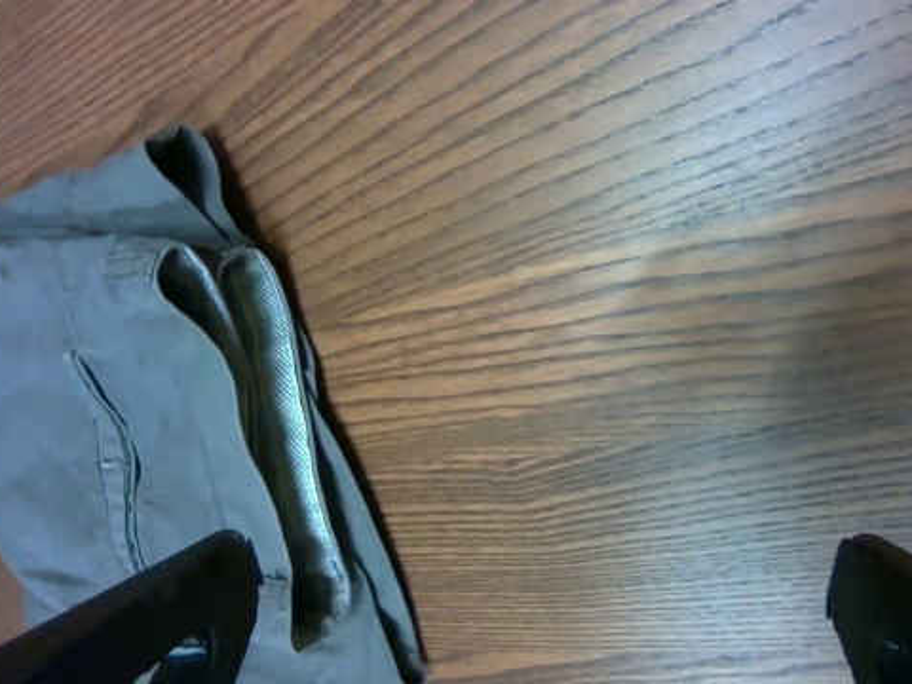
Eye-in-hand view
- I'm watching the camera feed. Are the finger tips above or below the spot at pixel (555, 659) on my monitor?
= above
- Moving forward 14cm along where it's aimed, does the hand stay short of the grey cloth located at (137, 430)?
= yes
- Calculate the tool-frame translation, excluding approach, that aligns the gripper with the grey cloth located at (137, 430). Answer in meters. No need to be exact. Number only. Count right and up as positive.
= [-0.20, -0.10]
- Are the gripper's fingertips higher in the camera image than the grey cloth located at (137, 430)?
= no
